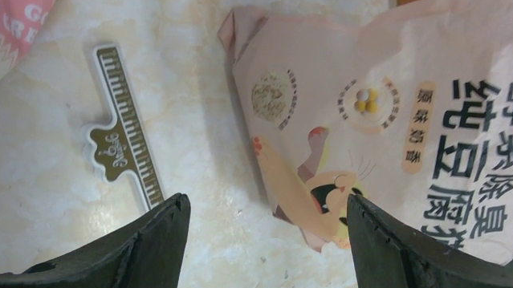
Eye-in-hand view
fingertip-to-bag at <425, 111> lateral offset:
Right: 3.7 inches.
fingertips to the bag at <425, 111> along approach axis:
2.8 inches.
